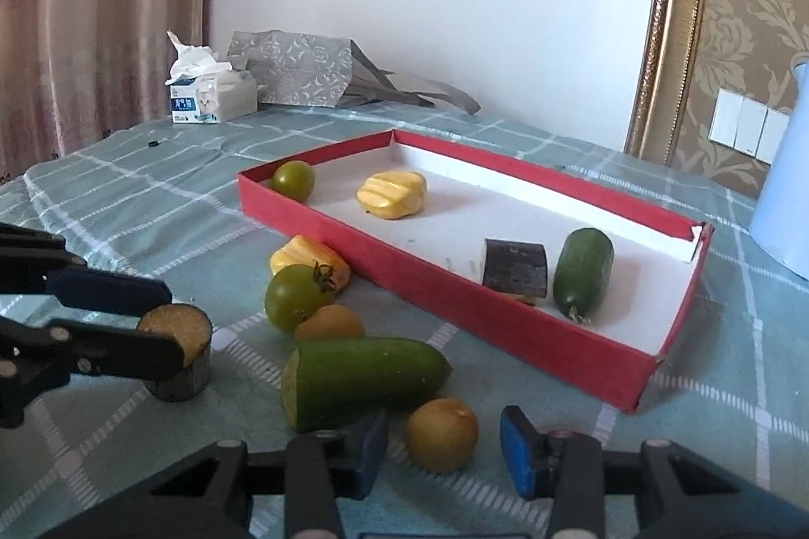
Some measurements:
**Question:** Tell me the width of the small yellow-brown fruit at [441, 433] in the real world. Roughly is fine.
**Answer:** 1 in.

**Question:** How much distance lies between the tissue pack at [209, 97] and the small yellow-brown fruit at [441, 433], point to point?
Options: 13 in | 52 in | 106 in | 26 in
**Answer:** 26 in

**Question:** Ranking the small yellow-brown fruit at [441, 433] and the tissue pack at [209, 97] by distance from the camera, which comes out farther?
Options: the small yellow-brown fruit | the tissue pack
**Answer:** the tissue pack

